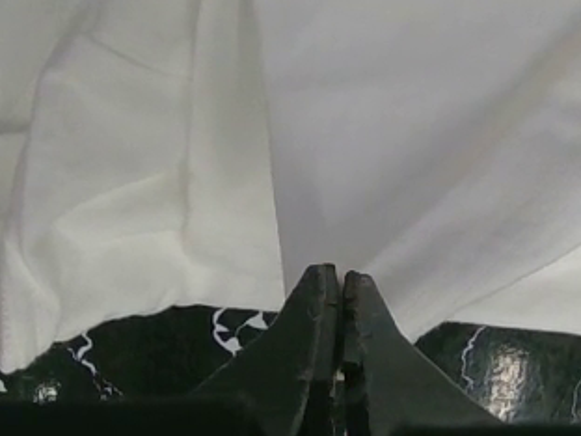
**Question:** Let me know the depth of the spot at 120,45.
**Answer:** 17.6 cm from the camera.

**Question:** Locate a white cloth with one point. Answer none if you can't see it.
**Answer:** 499,19

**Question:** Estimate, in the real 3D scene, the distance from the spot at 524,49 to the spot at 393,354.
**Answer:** About 13.9 cm apart.

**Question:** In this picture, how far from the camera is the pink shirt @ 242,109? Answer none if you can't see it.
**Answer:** none

